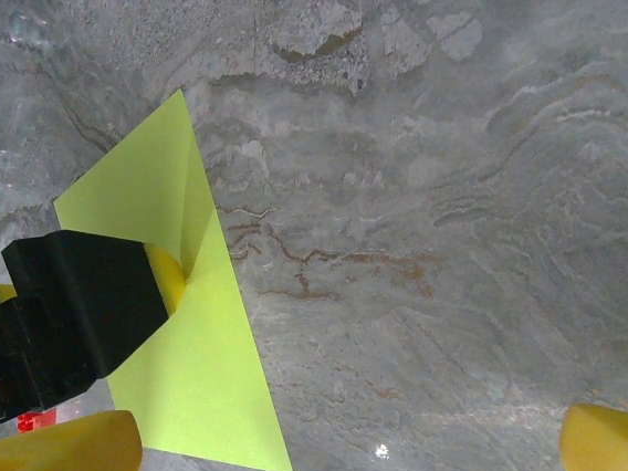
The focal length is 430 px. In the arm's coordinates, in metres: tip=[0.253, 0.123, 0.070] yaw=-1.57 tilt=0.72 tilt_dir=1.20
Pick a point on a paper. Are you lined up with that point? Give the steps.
Paper: pixel (194, 389)
Where the gripper would land if lowered straight down: (463, 347)
Gap right in the picture: about -0.161 m
Gap up in the picture: about -0.064 m
Picture right, in the arm's axes = (cos(yaw), sin(yaw)) = (cos(-1.57), sin(-1.57)) = (0.001, -1.000)
Picture up, in the arm's axes = (-sin(yaw), cos(yaw)) = (1.000, 0.001)
Move = gap right * picture right + gap up * picture up = -0.161 * (0.001, -1.000) + (-0.064) * (1.000, 0.001) = (-0.064, 0.161) m
New position = tip + move = (0.253, 0.123) + (-0.064, 0.161) = (0.189, 0.284) m
Length of the move = sqrt((-0.064)^2 + 0.161^2) = 0.173 m
Lined up (within 0.02 m)? 0.173 >= 0.02, so no
